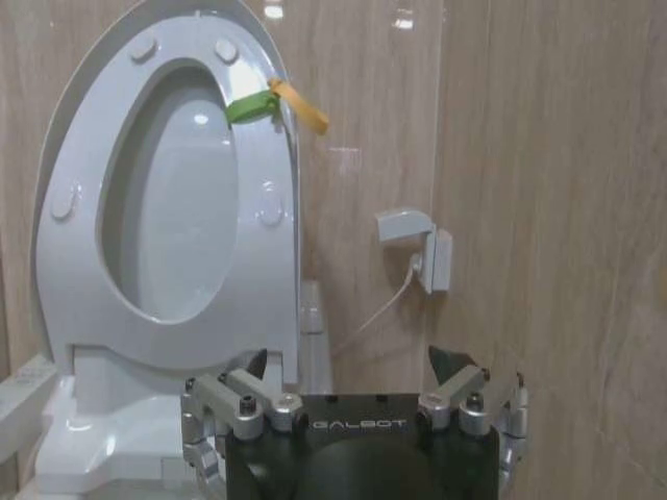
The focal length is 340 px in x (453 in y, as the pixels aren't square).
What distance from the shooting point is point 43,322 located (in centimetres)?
49.1

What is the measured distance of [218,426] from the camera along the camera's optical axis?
0.146m

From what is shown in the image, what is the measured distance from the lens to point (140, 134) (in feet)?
1.728

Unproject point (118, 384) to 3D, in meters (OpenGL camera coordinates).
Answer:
(-0.335, -0.151, -0.515)

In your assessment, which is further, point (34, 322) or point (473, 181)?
point (473, 181)

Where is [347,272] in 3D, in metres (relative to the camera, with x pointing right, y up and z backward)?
(0.027, -0.035, -0.853)

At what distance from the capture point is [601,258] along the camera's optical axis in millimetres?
318

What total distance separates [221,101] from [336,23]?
387 millimetres

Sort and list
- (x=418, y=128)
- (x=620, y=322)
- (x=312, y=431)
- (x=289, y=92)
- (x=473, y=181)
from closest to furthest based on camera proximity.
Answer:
(x=312, y=431) < (x=620, y=322) < (x=289, y=92) < (x=473, y=181) < (x=418, y=128)

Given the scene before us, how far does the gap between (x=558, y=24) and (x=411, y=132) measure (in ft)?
1.445

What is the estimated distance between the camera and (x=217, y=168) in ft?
1.799

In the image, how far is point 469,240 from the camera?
0.623 m

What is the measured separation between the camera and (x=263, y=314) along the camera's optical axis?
0.478 meters

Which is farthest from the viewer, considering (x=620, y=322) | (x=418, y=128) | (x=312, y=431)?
(x=418, y=128)

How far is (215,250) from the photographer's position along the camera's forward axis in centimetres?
54.9

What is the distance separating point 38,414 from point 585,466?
0.727 metres

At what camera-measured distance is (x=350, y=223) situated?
0.843m

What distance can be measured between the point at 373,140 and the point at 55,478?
744 millimetres

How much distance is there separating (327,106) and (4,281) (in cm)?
84.9

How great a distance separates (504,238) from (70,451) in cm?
67.7

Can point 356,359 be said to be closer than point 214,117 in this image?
No

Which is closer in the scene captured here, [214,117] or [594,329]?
[594,329]

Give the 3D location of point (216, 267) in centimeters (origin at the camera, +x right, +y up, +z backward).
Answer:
(-19.5, -1.6, -54.9)
